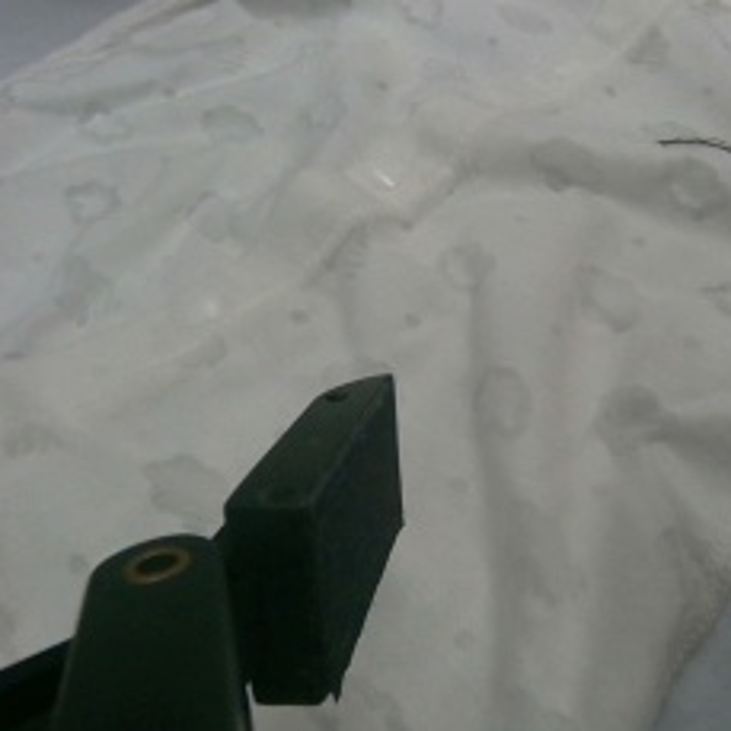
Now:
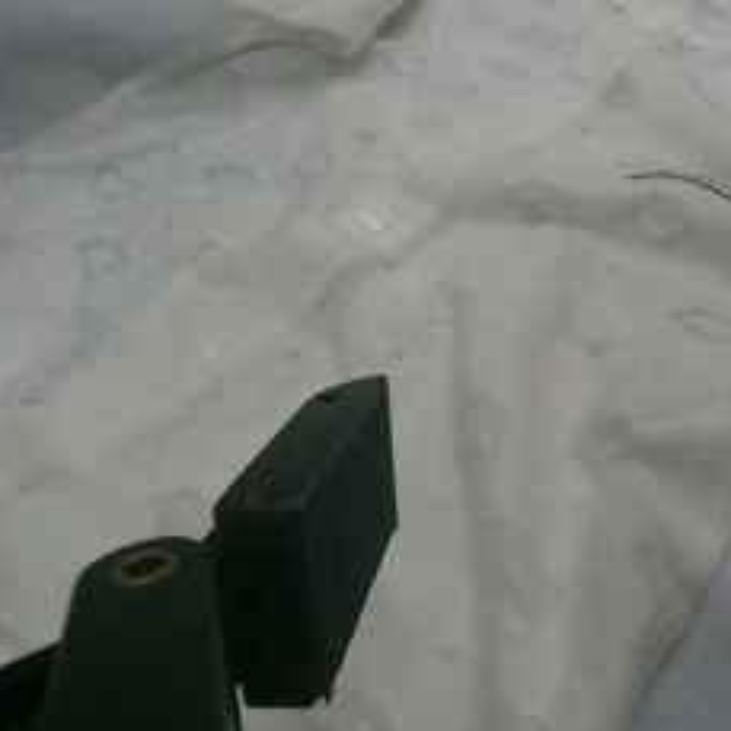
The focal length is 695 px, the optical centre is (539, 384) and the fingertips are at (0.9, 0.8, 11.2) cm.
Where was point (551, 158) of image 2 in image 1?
[575, 118]
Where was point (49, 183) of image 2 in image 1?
[34, 120]
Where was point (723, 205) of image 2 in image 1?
out of view
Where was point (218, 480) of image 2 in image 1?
[218, 448]
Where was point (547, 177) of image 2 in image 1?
[572, 138]
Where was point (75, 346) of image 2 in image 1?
[63, 298]
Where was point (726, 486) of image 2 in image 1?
out of view
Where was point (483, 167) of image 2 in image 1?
[503, 124]
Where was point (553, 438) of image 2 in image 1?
[577, 417]
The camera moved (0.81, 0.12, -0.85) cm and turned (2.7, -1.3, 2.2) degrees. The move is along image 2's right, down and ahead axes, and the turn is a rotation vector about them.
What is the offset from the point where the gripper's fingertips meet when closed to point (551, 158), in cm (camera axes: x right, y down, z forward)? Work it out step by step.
Same point in image 1: (575, 118)
Lens distortion: small
Without the rotation = (575, 118) rotated by (-2.7, 1.3, -2.2) degrees = (581, 153)
Disparity in x = 581 - 551 = 30 px
Pixels from centre = 581 - 539 = 42 px
Depth = (focal length * move right - pixels from centre * move ahead) / disparity = (695 * 0.81 - 42 * (-0.85)) / 30 = (562.95 - (-35.7)) / 30 = 598.65 / 30 = 20.0 cm
Right of the camera = (x - centre x) * depth / focal length = (551 - 539) * 20.0 / 695 = 0.3 cm
Down from the camera = (y - centre y) * depth / focal length = (158 - 384) * 20.0 / 695 = -6.5 cm
From the fingertips = (right, down, depth) - fingertips = (0.3, -6.5, 20.0) - (0.9, 0.8, 11.2) = (-0.6, -7.3, 8.8) cm
Between the fingers? no
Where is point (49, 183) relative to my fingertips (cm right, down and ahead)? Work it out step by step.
Same point in image 1: (34, 120)
Lens distortion: small
Without the rotation = (34, 120) rotated by (-2.7, 1.3, -2.2) degrees = (57, 179)
Disparity in x = 57 - 49 = 8 px, too small to triangulate
Estimated depth ≈ 21.2 cm
Right of the camera ≈ -15.1 cm
Down from the camera ≈ -6.2 cm
From the fingertips = (right, down, depth) - fingertips = (-15.1, -6.2, 21.2) - (0.9, 0.8, 11.2) = (-16.0, -7.0, 10.0) cm
Between the fingers? no
